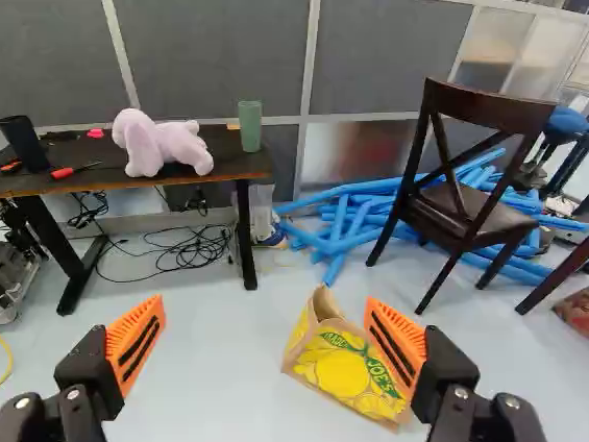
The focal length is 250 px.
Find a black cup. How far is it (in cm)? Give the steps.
Location: (18, 130)
Opposite edges: (14, 149), (36, 138)
Size in the image = √((36 − 14)² + (149 − 138)²) = 25 px
True size ≈ 7.7 cm
Distance = focal length × true size ÷ size in the image = 250 × 7.7 ÷ 25 = 77.0 cm
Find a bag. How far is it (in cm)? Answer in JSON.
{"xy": [330, 354], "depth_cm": 87.7}
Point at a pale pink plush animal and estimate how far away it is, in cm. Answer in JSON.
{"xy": [152, 145], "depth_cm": 75.4}
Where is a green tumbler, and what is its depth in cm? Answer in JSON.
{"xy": [249, 108], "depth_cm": 89.1}
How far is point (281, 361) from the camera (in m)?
1.02
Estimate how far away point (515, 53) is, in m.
1.28
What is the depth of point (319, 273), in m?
1.39
